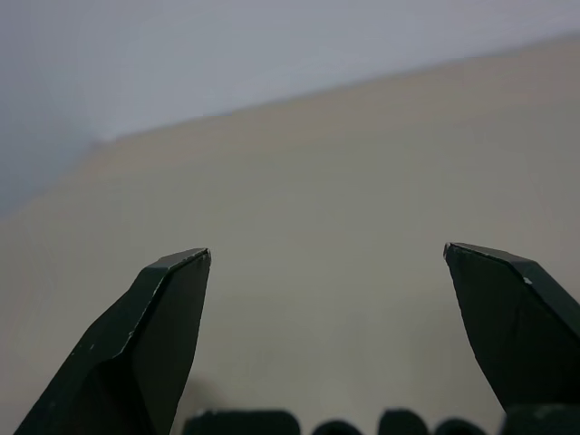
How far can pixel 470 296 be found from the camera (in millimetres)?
89

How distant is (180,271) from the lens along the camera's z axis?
80mm

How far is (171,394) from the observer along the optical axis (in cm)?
7.2

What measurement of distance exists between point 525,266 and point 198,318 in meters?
0.076

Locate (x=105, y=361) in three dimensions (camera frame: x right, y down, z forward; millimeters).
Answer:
(-29, 23, 57)

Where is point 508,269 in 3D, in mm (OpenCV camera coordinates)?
(46, 11, 74)

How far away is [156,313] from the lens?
0.220 feet

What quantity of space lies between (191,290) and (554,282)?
77 mm

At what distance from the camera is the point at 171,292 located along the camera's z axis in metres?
0.074

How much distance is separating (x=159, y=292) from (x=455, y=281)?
0.076 meters

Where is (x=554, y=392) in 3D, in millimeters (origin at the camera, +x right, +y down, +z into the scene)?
(47, 31, 63)

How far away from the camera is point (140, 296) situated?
0.223 feet

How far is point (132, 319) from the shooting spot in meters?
0.063

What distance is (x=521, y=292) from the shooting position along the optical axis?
70mm

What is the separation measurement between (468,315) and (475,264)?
0.047 feet

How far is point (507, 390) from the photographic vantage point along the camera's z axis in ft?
0.242
